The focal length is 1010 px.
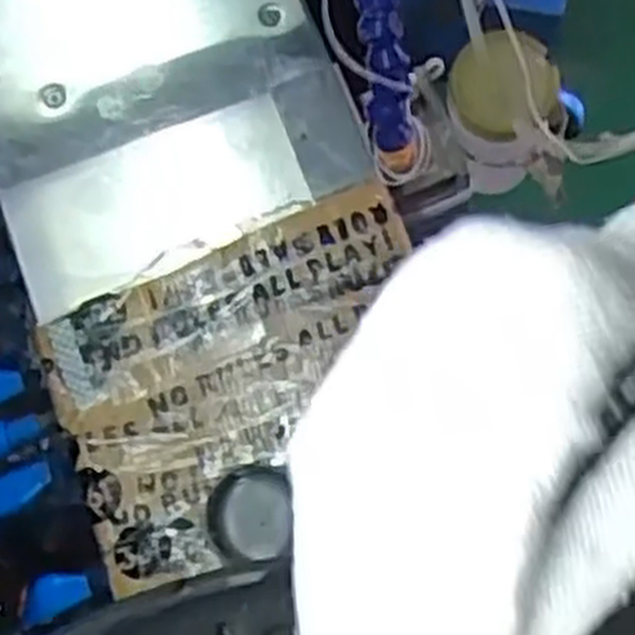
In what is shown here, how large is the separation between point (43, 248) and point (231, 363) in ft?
0.487

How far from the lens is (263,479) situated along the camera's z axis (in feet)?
1.982

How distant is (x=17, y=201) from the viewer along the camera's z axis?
2.210ft

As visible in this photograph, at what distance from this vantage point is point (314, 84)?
67.8 centimetres

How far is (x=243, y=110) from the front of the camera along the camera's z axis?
0.680 metres

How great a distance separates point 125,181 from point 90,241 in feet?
0.157

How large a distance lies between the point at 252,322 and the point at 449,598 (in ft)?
1.471

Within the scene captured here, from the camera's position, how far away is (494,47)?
26.54 inches

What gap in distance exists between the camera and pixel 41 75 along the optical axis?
1.470 metres

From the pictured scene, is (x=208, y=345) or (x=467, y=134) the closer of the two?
(x=208, y=345)

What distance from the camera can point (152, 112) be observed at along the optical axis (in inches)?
27.36

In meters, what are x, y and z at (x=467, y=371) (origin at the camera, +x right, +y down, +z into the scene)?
(0.031, 0.011, 0.207)

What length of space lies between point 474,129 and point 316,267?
16.0 centimetres

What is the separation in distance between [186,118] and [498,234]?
518 millimetres

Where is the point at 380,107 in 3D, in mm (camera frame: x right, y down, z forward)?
(39, -129, 618)

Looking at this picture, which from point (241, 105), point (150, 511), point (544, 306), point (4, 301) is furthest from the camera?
point (4, 301)

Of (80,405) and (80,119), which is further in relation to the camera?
(80,119)

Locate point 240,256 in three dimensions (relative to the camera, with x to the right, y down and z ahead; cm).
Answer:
(-4.9, -3.9, 65.0)

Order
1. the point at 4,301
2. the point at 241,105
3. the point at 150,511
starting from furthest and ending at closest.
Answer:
the point at 4,301 > the point at 241,105 > the point at 150,511

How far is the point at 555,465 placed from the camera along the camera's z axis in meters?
0.190

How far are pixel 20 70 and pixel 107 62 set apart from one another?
126 millimetres

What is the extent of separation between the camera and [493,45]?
0.675 meters
